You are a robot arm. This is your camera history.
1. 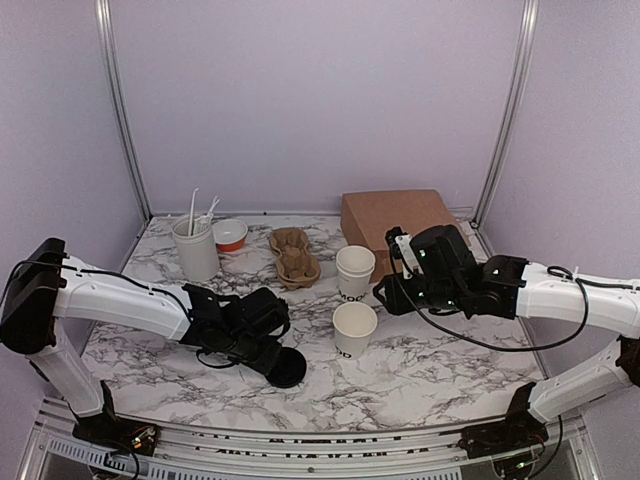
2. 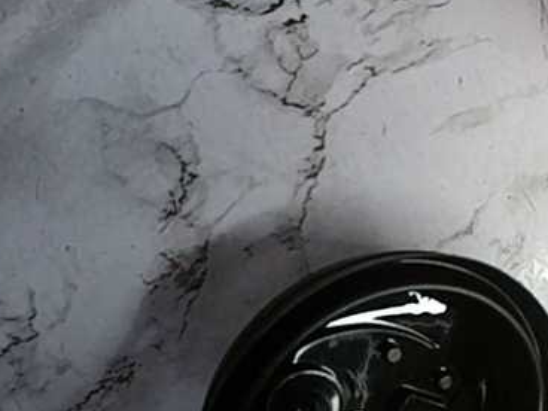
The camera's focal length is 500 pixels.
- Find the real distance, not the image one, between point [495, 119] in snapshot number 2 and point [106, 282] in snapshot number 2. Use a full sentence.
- Point [495, 119] in snapshot number 2 and point [106, 282] in snapshot number 2 are 0.114 m apart.
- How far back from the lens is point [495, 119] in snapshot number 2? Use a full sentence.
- The z-distance from the camera to point [495, 119] in snapshot number 2 is 0.134 m.
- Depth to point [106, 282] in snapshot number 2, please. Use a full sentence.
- The picture puts point [106, 282] in snapshot number 2 at a depth of 0.119 m.
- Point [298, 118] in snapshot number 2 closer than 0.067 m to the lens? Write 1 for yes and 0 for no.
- 0
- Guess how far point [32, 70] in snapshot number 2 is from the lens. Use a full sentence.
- The camera depth at point [32, 70] in snapshot number 2 is 0.118 m.
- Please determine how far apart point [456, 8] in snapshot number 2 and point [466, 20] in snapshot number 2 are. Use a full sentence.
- A straight line from point [456, 8] in snapshot number 2 to point [466, 20] in snapshot number 2 would be 0.005 m long.
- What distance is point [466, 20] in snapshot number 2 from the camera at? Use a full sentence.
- Measured from the camera, point [466, 20] in snapshot number 2 is 0.134 m away.
